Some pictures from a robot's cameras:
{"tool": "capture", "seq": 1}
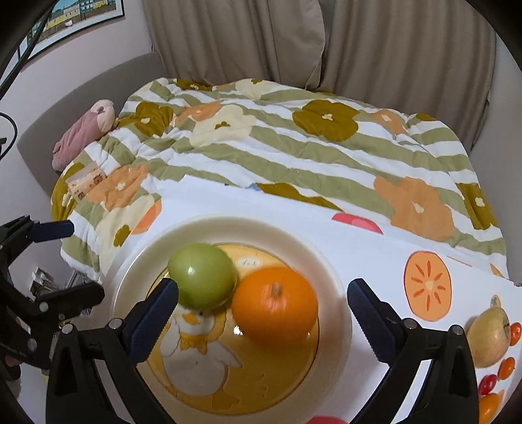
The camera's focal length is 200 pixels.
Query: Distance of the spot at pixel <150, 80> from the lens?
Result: Approximately 0.898 m.
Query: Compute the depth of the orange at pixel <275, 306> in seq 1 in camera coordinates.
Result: Approximately 0.113 m.
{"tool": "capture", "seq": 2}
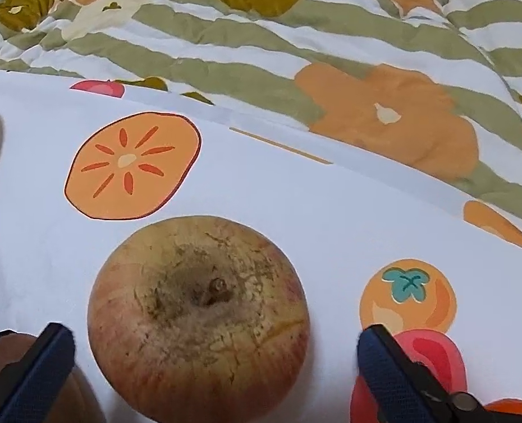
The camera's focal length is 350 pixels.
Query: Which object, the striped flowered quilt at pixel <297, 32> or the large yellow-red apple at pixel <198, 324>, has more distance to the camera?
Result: The striped flowered quilt.
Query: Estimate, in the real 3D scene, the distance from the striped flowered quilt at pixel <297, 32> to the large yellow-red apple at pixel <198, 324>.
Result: Approximately 0.609 m.
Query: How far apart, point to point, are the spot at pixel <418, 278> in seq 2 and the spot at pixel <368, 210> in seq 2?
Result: Approximately 0.042 m.
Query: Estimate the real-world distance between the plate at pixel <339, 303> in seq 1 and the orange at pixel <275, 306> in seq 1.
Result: Approximately 0.053 m.
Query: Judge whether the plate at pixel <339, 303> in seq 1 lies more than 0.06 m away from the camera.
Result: Yes.
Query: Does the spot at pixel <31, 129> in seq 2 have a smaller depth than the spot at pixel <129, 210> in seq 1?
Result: Yes.
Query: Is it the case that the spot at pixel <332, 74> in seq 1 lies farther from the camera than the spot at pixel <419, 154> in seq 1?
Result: Yes.
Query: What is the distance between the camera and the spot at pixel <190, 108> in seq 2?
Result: Approximately 0.227 m.
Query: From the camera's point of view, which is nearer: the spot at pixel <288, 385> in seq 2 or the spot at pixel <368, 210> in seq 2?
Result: The spot at pixel <288, 385> in seq 2.
